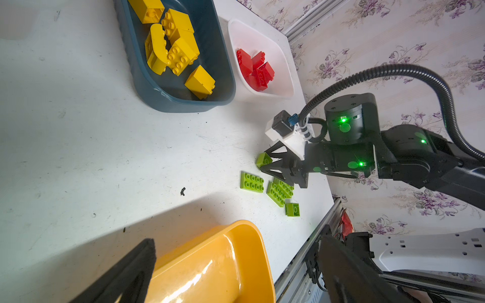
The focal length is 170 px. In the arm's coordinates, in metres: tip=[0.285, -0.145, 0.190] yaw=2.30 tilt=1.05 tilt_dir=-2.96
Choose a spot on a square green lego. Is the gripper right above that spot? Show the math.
Square green lego: pixel (251, 182)
Spot straight below the gripper: (145, 230)
Offset right in the picture ≈ 0.194 m
Offset up in the picture ≈ 0.083 m
Picture right, in the arm's axes = (cos(yaw), sin(yaw)) = (cos(2.30), sin(2.30)) = (-0.666, 0.746)
Picture up, in the arm's axes = (-sin(yaw), cos(yaw)) = (-0.746, -0.666)
Move = offset right × picture right + offset up × picture up = 0.194 × (-0.666, 0.746) + 0.083 × (-0.746, -0.666) = (-0.191, 0.089) m
New position = tip + move = (0.285, -0.145) + (-0.191, 0.089) = (0.094, -0.056) m
Length of the move = √((-0.191)² + 0.089²) = 0.211 m
Lined up (within 0.02 m)? 0.211 ≥ 0.02, so no
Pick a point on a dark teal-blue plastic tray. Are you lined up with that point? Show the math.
Dark teal-blue plastic tray: pixel (162, 91)
Spot straight below the gripper: (145, 230)
Offset right in the picture ≈ -0.028 m, ignoring height (the point only appears right of the landing spot because of the viewpoint)
Offset up in the picture ≈ 0.151 m
Picture right, in the arm's axes = (cos(yaw), sin(yaw)) = (cos(2.30), sin(2.30)) = (-0.666, 0.746)
Picture up, in the arm's axes = (-sin(yaw), cos(yaw)) = (-0.746, -0.666)
Move = offset right × picture right + offset up × picture up = -0.028 × (-0.666, 0.746) + 0.151 × (-0.746, -0.666) = (-0.094, -0.121) m
New position = tip + move = (0.285, -0.145) + (-0.094, -0.121) = (0.191, -0.266) m
Length of the move = √((-0.094)² + (-0.121)²) = 0.153 m
Lined up (within 0.02 m)? 0.153 ≥ 0.02, so no
